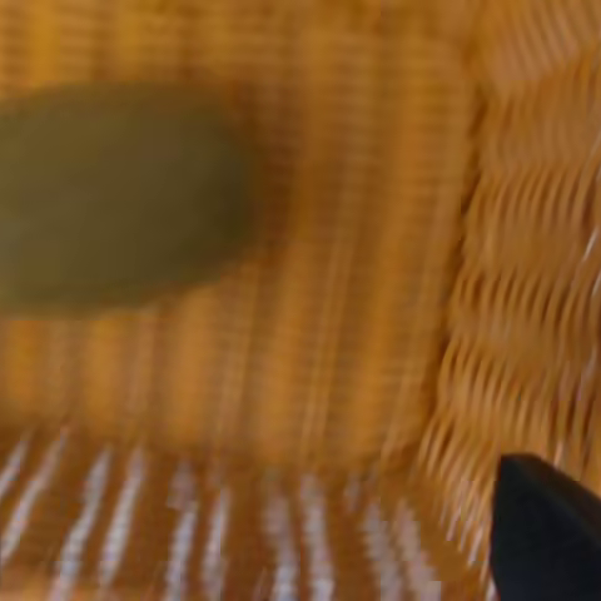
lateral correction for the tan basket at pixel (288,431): right
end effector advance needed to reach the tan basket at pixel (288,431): 10.8 cm
